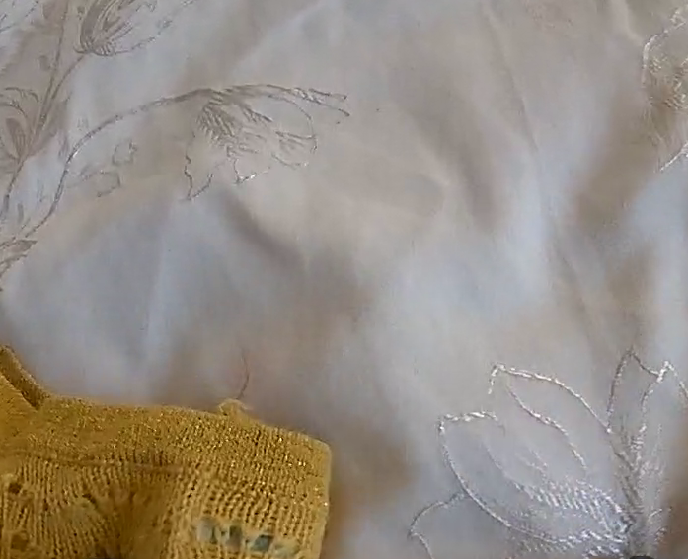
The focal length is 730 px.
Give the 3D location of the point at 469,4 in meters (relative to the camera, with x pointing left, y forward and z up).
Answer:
(-0.033, 0.192, 0.078)

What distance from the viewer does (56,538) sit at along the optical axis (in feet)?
0.433

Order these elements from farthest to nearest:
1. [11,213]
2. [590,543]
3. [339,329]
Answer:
[11,213] > [339,329] > [590,543]

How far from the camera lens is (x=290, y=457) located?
13.4 cm

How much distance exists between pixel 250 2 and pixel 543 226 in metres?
0.118

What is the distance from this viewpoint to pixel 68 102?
0.709 ft

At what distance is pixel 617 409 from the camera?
0.134m

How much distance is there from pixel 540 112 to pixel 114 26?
14.2cm

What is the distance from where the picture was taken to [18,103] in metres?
0.226

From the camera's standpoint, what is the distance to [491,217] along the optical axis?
0.160 m

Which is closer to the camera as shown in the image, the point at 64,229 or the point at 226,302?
the point at 226,302

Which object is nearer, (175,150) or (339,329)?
(339,329)

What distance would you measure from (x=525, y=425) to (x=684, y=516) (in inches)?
1.40

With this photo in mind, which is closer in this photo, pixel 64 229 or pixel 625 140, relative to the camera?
pixel 625 140

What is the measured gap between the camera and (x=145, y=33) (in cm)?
22.0

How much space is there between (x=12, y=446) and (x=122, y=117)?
0.101m

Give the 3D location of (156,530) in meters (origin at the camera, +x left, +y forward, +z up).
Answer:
(0.035, 0.124, -0.045)

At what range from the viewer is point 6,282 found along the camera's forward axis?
0.185m

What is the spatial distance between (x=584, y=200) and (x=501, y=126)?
28 millimetres

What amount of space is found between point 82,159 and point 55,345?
0.195 ft

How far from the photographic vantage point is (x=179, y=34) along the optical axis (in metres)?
0.215

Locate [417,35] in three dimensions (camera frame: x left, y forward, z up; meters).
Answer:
(-0.019, 0.191, 0.067)

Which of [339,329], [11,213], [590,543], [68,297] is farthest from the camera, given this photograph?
[11,213]
